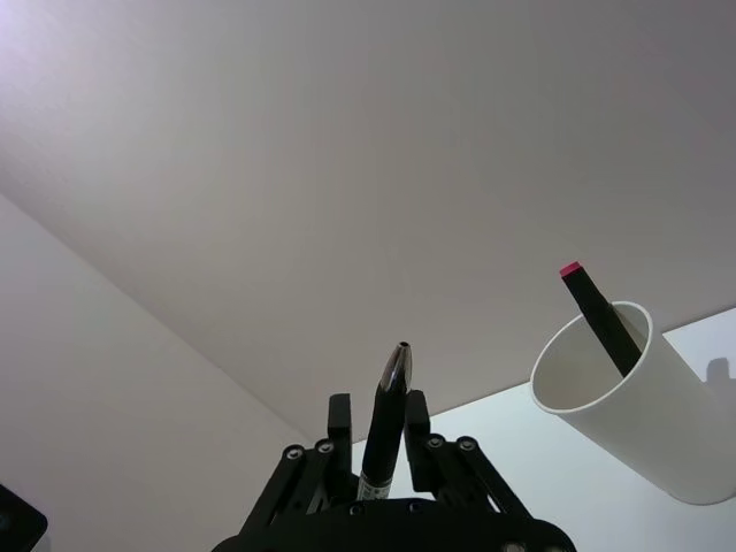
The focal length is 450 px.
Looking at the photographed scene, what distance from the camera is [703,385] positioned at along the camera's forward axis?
261 millimetres

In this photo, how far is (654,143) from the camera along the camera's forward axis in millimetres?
323

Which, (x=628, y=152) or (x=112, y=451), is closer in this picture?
(x=628, y=152)

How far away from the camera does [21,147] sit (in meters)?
0.655

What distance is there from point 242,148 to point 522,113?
28.8 cm

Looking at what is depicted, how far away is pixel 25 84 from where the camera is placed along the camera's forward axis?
0.559 m

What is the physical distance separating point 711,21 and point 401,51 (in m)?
0.198

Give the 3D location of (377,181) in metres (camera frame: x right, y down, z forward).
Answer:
(0.012, -0.093, 0.441)

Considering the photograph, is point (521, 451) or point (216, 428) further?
point (216, 428)

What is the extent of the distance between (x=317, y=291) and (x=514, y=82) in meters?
0.347

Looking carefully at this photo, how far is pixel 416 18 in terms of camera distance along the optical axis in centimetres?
33.2

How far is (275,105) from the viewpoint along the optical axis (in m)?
0.431

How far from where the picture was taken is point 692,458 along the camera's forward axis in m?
0.258

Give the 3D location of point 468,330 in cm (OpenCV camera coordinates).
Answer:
(11.9, 6.3, 52.3)

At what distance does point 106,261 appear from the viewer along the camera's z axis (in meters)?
0.778

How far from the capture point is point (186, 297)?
0.741 meters

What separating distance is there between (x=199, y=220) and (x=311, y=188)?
0.645 ft

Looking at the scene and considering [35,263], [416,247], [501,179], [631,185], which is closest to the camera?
[631,185]

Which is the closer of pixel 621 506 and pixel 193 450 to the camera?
pixel 621 506

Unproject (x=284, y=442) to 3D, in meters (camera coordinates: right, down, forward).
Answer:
(-0.153, 0.316, 0.859)

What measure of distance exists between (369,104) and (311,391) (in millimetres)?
532

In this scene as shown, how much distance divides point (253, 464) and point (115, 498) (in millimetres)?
222

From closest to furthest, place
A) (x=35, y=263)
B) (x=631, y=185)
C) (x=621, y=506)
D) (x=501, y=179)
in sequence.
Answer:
(x=621, y=506) → (x=631, y=185) → (x=501, y=179) → (x=35, y=263)
